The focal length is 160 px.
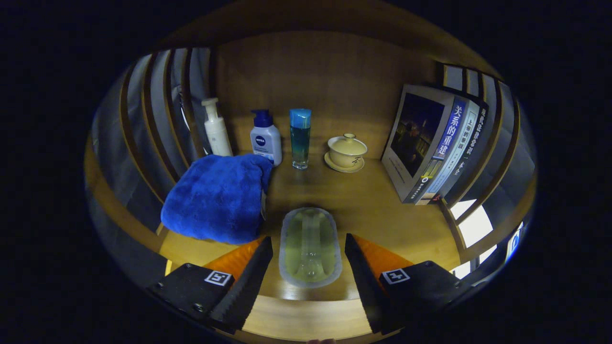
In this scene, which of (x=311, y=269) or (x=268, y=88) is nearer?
(x=311, y=269)

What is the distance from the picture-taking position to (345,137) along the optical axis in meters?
0.308

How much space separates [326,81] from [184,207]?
14.53 inches

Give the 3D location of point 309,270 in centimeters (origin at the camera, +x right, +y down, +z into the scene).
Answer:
(-0.1, 11.5, 14.2)

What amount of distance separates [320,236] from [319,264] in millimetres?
40

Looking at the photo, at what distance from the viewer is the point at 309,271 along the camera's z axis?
0.466 feet

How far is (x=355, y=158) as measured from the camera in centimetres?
30.6

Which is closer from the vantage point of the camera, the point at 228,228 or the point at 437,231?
the point at 228,228

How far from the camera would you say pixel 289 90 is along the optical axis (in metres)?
0.289

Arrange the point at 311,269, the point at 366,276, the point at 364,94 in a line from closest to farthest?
the point at 366,276 < the point at 311,269 < the point at 364,94

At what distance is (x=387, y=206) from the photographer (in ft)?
0.877

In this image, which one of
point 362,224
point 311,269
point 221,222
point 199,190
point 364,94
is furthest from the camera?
point 364,94

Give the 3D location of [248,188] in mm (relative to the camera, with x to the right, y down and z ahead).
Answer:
(-85, 16, 205)

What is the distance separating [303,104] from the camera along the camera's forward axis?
31.4cm

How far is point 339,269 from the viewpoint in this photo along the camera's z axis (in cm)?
15.3

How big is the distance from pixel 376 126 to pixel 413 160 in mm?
144

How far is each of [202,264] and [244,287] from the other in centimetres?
17.1

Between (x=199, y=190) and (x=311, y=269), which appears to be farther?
(x=199, y=190)

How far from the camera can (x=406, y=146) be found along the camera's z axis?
0.269 metres

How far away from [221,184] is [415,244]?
33.4 cm

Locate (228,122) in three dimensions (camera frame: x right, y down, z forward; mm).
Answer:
(-213, -168, 348)

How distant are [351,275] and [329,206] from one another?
0.140 metres

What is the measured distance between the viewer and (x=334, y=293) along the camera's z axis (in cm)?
14.4
